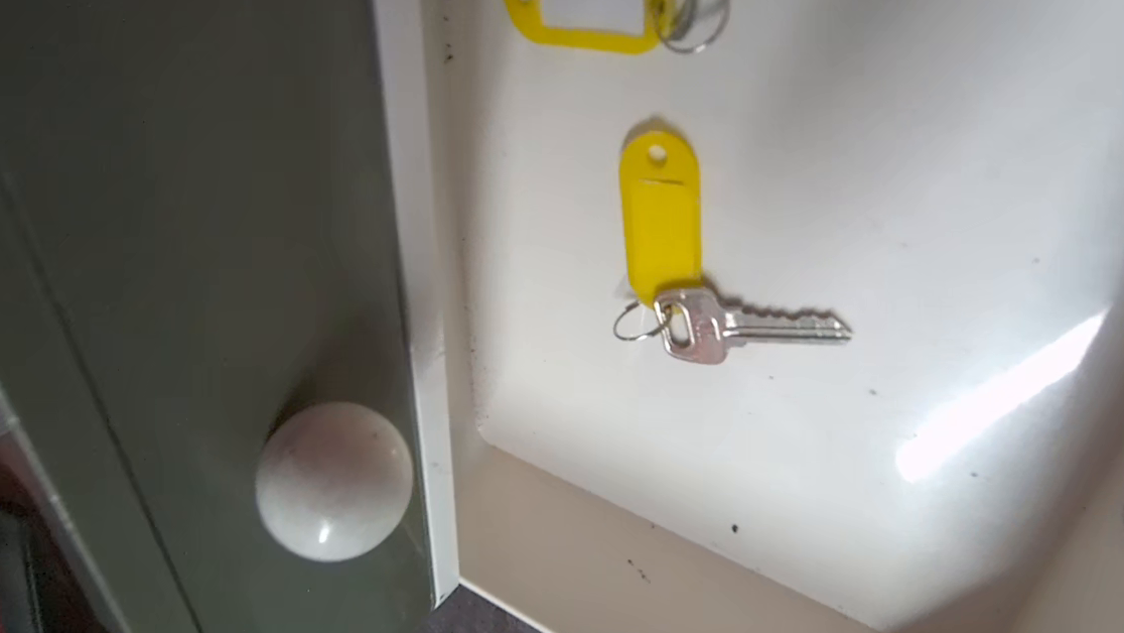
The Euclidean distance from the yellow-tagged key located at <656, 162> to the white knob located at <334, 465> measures 10.5 cm.
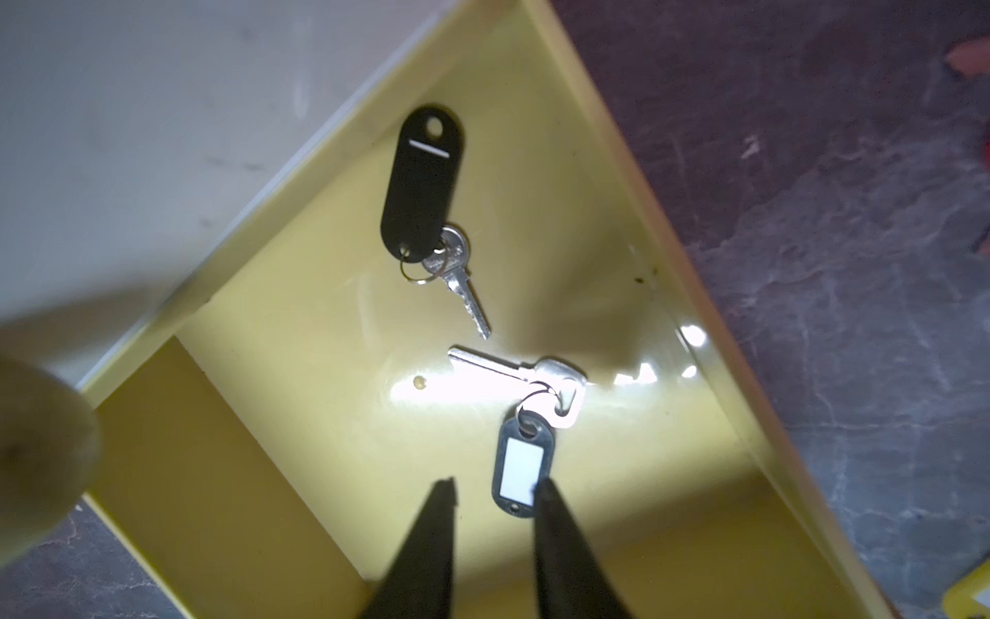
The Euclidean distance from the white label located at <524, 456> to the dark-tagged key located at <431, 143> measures 11.9 cm.
